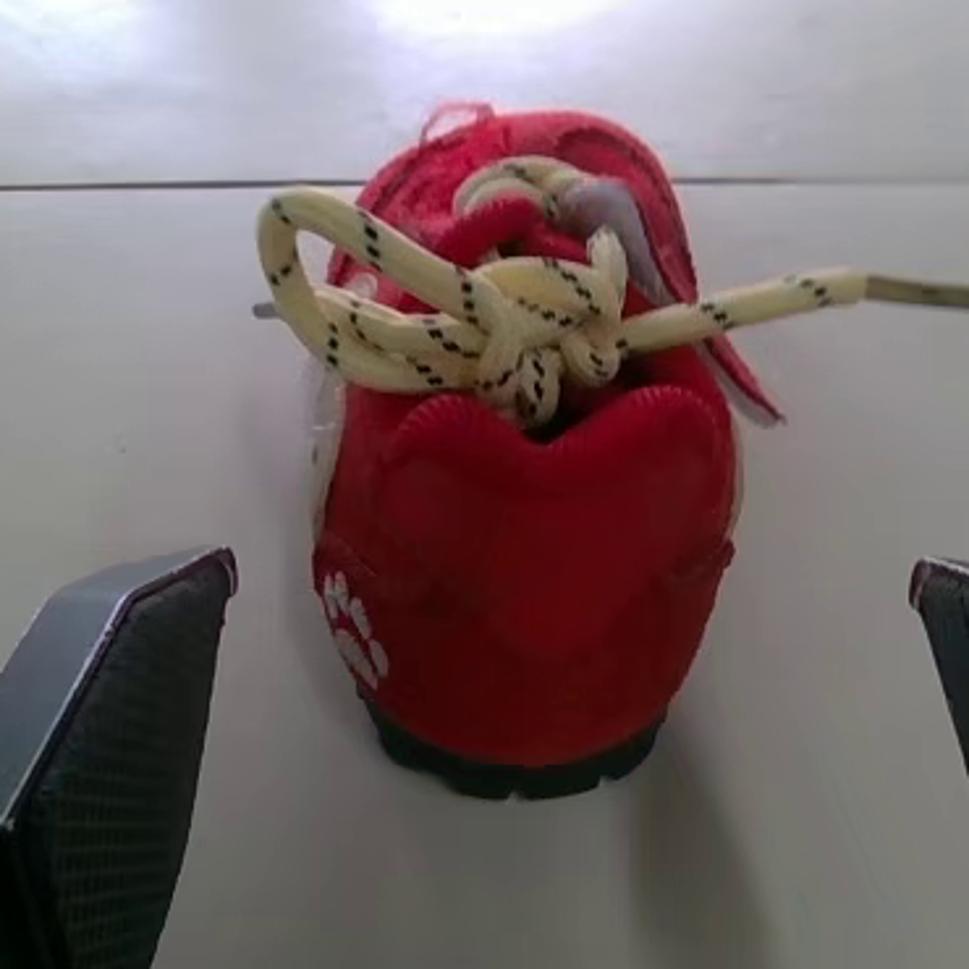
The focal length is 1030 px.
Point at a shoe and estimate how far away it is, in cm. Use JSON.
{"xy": [527, 462], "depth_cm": 9.9}
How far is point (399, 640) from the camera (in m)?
0.118
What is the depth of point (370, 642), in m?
0.121
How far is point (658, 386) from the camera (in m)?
0.109
